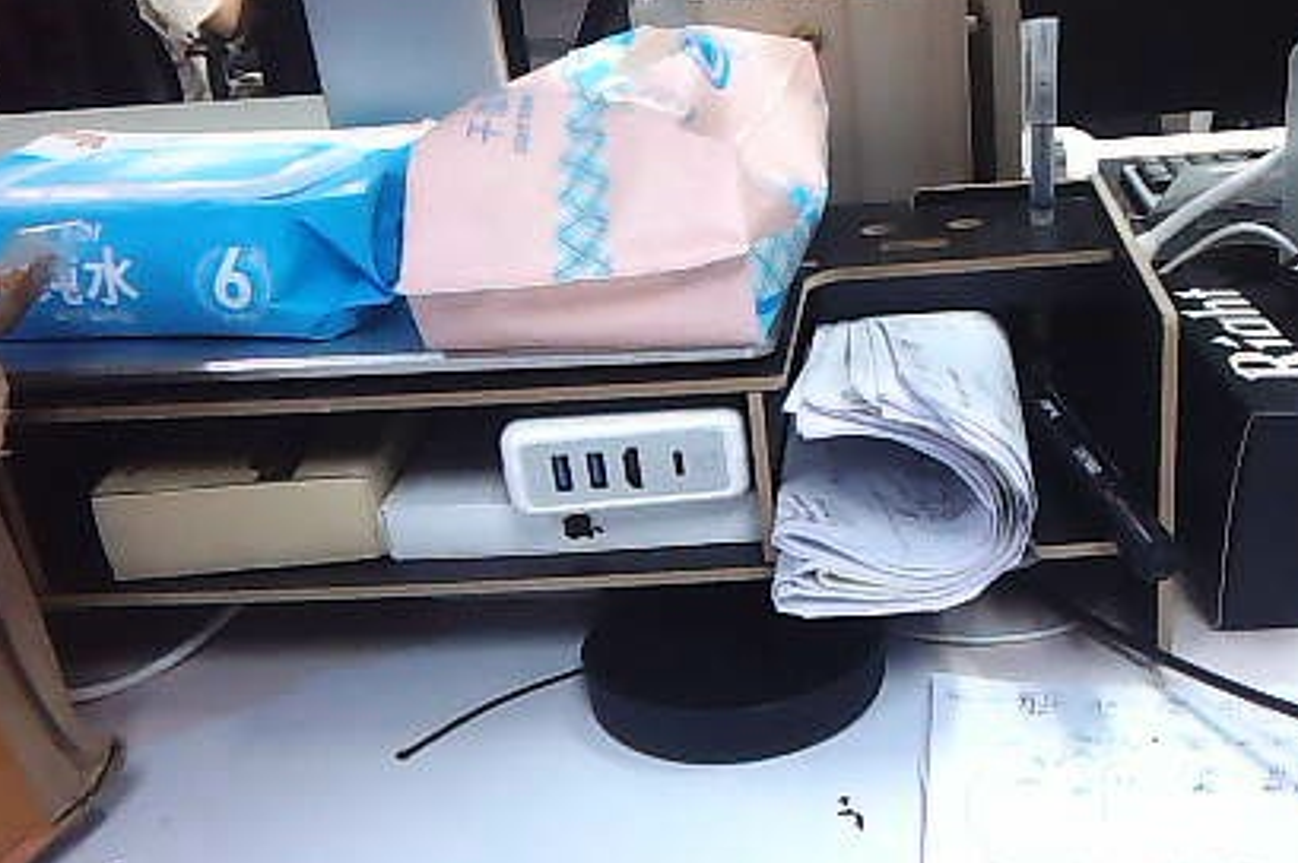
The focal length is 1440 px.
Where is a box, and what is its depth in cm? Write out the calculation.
Position in the image: (284, 496)
Edges: (93, 510), (387, 486)
Apparent size = sqrt((387 - 93)^2 + (510 - 486)^2) = 295 px
Real size: about 9.4 cm
Distance = focal length * real size / apparent size = 1440 * 9.4 / 295 = 45.9 cm
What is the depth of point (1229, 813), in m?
0.41
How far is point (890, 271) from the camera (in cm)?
52.6
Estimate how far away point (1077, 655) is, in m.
0.49
